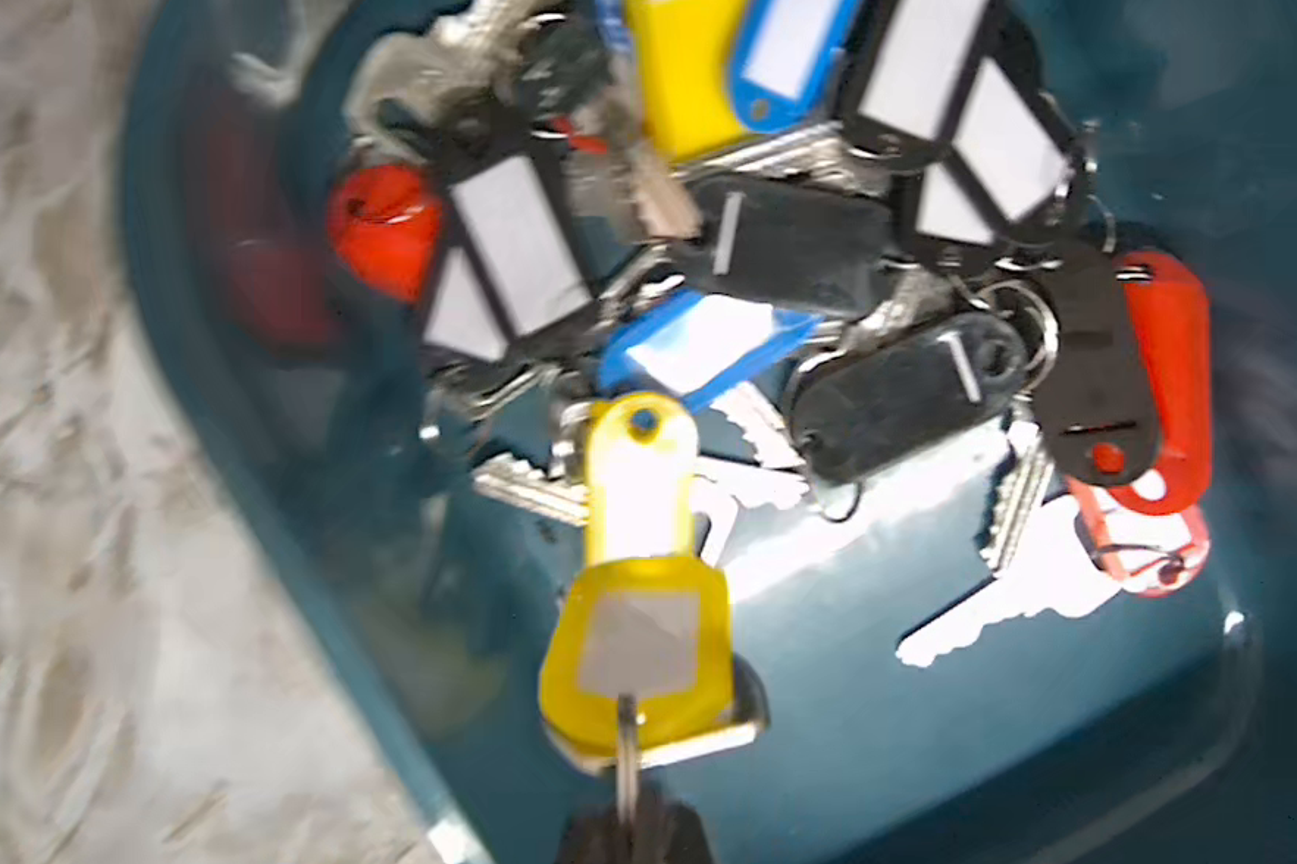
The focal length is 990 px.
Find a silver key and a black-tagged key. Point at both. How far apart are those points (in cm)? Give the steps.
Silver key: at (1050, 578), depth: about 21.5 cm
Black-tagged key: at (874, 406), depth: about 19.9 cm
Gap across the image: about 5.6 cm
Depth gap = 21.5 - 19.9 = 1.6 cm
Total distance = sqrt(gap across the image^2 + depth gap^2) = sqrt(5.6^2 + 1.6^2) = 5.8 cm
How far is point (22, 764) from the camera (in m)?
0.210
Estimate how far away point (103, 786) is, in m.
0.213
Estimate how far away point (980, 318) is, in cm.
19.6
